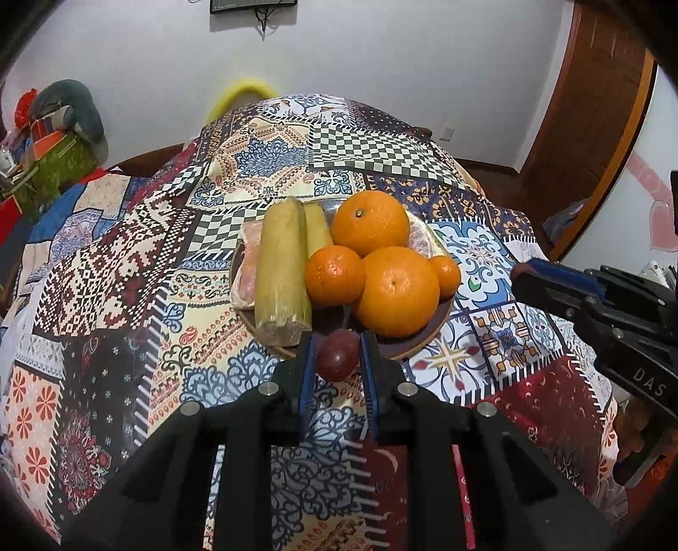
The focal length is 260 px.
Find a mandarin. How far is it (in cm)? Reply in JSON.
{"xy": [401, 293], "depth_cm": 15.8}
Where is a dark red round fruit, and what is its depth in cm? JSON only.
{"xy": [337, 352], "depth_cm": 11.2}
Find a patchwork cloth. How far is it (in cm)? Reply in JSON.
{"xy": [126, 314], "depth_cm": 16.0}
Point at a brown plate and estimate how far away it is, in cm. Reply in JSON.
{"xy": [328, 320], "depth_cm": 19.1}
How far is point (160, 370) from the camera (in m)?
0.144
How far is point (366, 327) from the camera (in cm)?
17.3
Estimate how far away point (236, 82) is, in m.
0.955
